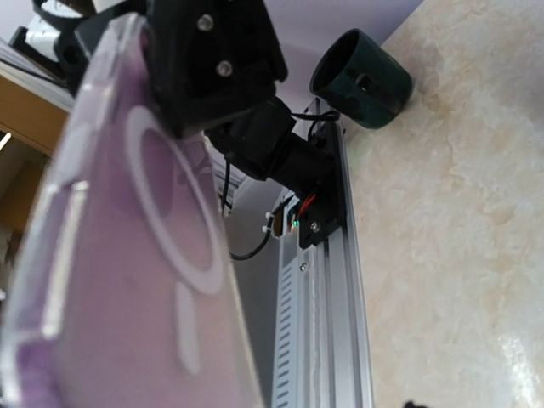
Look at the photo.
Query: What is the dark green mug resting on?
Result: The marbled beige surface
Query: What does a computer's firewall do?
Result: Filters network traffic
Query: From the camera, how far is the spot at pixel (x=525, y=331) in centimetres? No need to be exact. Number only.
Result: 23
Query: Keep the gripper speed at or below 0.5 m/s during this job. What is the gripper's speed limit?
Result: 0.5 m/s
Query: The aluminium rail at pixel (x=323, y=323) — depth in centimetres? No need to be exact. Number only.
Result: 40
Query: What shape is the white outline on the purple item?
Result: A ring, with a short bar below
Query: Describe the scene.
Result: A translucent purple case-like item with white markings fills the left foreground, close to the camera. Behind it, black robot arm parts and cables sit by a silver metal rail. A dark green mug lies on a beige marbled surface to the right.
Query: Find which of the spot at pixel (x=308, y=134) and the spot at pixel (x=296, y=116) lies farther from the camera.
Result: spot at pixel (x=308, y=134)
